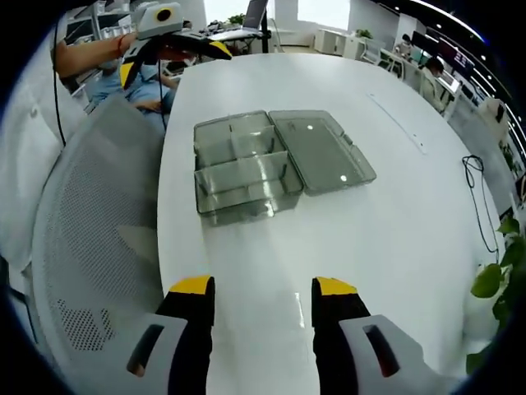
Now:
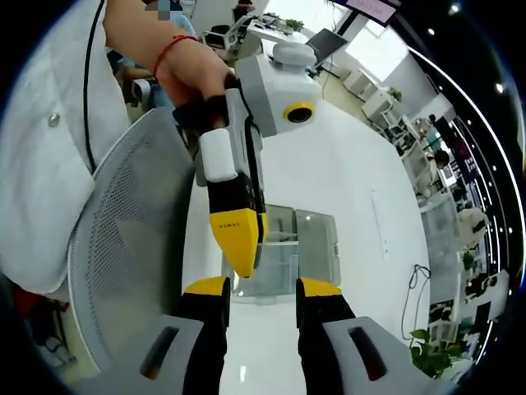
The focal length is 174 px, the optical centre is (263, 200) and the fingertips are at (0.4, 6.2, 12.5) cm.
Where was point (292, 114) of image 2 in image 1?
[159, 16]
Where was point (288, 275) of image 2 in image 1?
[291, 182]
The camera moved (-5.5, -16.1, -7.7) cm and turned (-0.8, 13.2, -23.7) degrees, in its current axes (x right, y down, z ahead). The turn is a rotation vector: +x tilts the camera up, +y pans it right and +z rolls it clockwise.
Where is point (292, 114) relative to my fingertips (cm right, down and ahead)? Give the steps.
In image 1: (159, 16)
Lens distortion: too large to triangulate
Depth ≈ 13.4 cm
Right of the camera ≈ 2.4 cm
Down from the camera ≈ -7.3 cm
From the fingertips = (right, down, depth) − fingertips = (2.4, -7.3, 13.4) − (0.4, 6.2, 12.5) = (2.0, -13.5, 0.9) cm
Between the fingers? no
